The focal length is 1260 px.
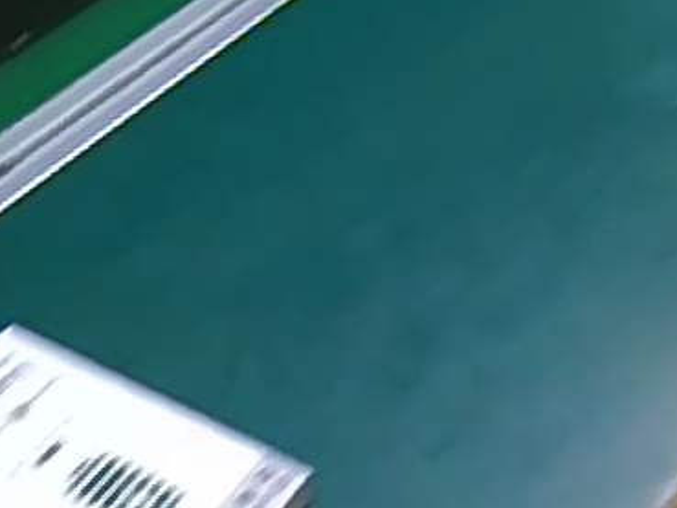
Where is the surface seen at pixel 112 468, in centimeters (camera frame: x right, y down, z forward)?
(-7.4, 7.1, 41.0)

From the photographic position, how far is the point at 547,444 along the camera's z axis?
447mm

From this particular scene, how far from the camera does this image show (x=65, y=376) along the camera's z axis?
1.451 feet

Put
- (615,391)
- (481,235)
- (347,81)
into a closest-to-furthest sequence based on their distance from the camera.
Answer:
(615,391) < (481,235) < (347,81)

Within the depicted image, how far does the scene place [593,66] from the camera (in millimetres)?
613

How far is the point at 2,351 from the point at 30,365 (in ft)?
0.04

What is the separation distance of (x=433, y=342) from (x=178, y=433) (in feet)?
0.38

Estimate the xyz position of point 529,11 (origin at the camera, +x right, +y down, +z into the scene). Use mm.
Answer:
(95, -121, 650)

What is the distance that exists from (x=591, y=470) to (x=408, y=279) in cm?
11.4

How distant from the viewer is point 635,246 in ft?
1.73

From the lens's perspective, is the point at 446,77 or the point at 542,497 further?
the point at 446,77

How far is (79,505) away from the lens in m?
0.40

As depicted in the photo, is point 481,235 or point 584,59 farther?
point 584,59

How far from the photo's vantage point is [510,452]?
1.455 feet

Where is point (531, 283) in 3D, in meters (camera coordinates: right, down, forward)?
(0.077, 0.012, 0.513)

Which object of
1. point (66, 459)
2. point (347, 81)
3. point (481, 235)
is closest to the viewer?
point (66, 459)

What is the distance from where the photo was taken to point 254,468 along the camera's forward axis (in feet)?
1.34

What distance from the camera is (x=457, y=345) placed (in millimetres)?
486

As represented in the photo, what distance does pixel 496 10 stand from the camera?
650mm

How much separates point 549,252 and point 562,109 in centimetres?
9.3

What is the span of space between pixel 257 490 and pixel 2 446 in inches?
3.50

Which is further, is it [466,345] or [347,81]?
[347,81]

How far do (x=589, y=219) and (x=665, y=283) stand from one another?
4.7cm
